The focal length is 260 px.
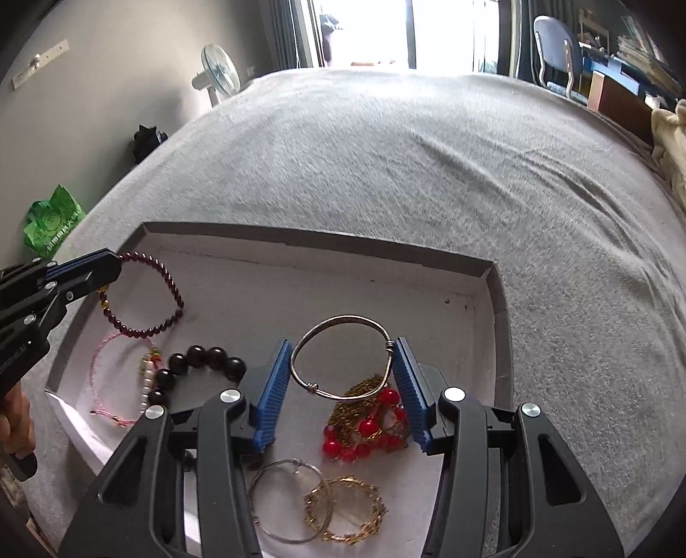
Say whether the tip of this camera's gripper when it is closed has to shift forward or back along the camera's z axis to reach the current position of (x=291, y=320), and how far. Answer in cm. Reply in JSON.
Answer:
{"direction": "forward", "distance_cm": 3.5}

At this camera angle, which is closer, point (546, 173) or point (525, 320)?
point (525, 320)

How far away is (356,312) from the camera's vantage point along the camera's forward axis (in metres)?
0.163

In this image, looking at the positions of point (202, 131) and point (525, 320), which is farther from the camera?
point (202, 131)

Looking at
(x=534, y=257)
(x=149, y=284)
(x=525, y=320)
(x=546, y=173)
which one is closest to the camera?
(x=525, y=320)

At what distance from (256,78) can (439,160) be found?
2273 millimetres

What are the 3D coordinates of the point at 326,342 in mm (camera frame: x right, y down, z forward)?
(-7, 36, 153)

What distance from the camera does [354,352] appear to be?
0.148 metres

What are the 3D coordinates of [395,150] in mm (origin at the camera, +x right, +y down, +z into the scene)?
(66, -155, 281)

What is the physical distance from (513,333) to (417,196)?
0.148 m

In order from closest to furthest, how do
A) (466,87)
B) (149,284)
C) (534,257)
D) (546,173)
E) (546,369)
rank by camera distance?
(546,369), (534,257), (149,284), (546,173), (466,87)

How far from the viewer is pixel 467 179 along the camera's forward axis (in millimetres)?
237

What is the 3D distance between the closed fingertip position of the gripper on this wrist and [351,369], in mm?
19

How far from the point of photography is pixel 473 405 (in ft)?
0.228

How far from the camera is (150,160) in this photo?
0.393m

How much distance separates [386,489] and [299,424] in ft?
0.194

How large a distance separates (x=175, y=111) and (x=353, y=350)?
1.794 meters

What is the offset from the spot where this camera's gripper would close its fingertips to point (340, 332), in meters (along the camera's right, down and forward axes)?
(-0.001, -0.006, 0.027)

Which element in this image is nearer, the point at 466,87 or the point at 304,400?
the point at 304,400

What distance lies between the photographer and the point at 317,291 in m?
0.175

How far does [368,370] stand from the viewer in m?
0.141

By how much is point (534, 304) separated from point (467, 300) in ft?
0.178

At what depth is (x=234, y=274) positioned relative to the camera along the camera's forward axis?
0.191 meters

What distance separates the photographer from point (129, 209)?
0.943ft

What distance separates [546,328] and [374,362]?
12.1 cm

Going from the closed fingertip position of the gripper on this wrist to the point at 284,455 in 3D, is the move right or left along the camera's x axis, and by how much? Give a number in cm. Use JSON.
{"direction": "left", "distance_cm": 3.0}

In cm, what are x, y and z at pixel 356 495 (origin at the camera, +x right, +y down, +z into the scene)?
(0.8, 10.4, 9.8)
